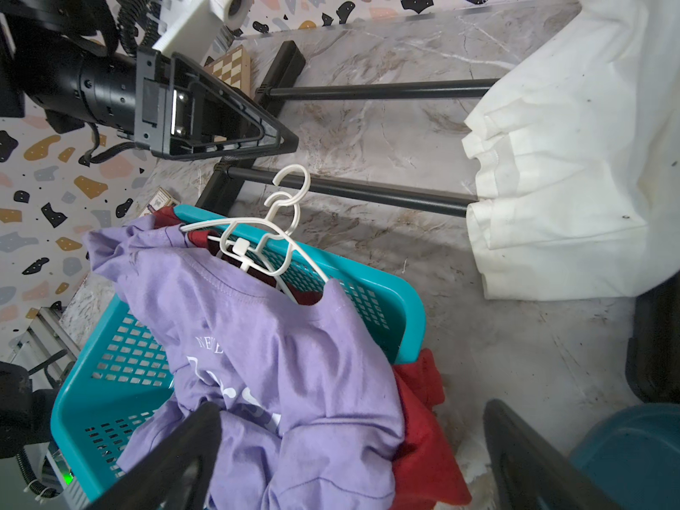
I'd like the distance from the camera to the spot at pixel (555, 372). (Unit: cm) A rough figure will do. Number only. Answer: 24
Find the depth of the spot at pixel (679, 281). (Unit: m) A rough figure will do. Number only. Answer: 0.19
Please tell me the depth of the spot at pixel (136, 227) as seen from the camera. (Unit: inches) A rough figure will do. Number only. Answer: 13
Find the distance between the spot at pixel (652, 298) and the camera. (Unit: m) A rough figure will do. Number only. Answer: 0.21
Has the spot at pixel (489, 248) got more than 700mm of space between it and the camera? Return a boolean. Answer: false
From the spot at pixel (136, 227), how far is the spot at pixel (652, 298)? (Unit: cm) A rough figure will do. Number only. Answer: 50
